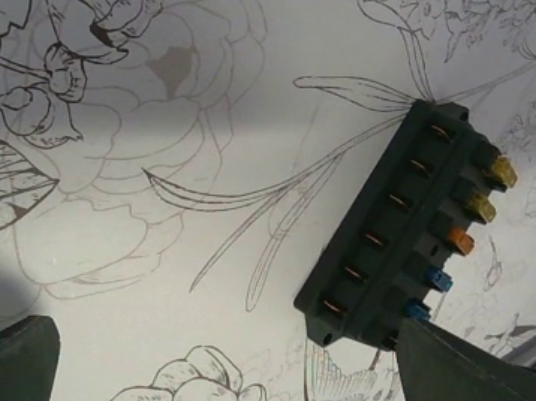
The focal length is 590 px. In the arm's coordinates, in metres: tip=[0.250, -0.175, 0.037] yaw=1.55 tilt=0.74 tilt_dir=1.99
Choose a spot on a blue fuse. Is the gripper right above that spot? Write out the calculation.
Blue fuse: pixel (436, 277)
Where the gripper would land: (137, 269)
Error right in the picture: about 0.111 m
Error up in the picture: about -0.036 m
Picture right, in the arm's axes = (cos(yaw), sin(yaw)) = (cos(1.55), sin(1.55)) = (0.021, 1.000)
Picture up, in the arm's axes = (-sin(yaw), cos(yaw)) = (-1.000, 0.021)
Move = error right * picture right + error up * picture up = 0.111 * (0.021, 1.000) + (-0.036) * (-1.000, 0.021) = (0.038, 0.110) m
Goal = tip + move = (0.250, -0.175) + (0.038, 0.110) = (0.288, -0.065) m
Length of the move = sqrt(0.038^2 + 0.110^2) = 0.116 m
Lined up (within 0.02 m)? 0.116 >= 0.02, so no
